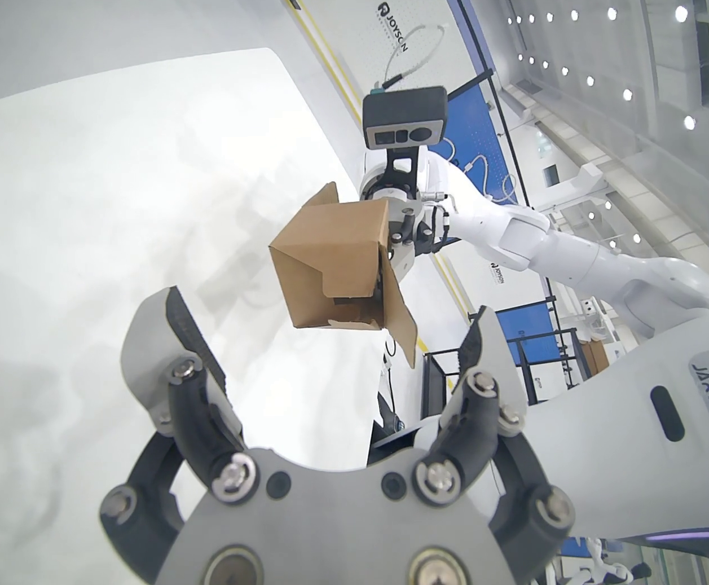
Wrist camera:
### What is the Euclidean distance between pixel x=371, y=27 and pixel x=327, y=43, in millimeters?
430

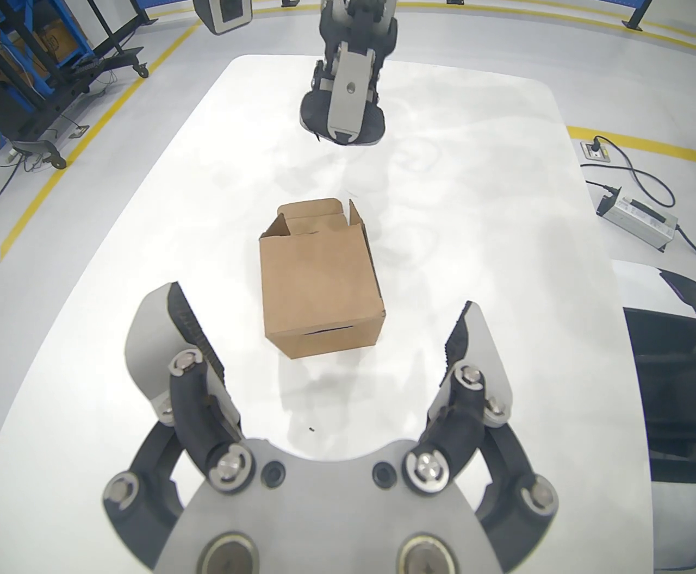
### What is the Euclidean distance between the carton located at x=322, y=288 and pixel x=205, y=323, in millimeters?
147

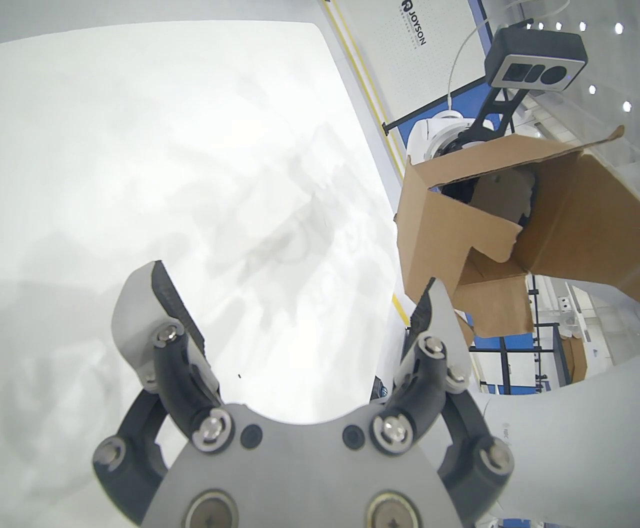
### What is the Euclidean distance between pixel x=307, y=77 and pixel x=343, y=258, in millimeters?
334

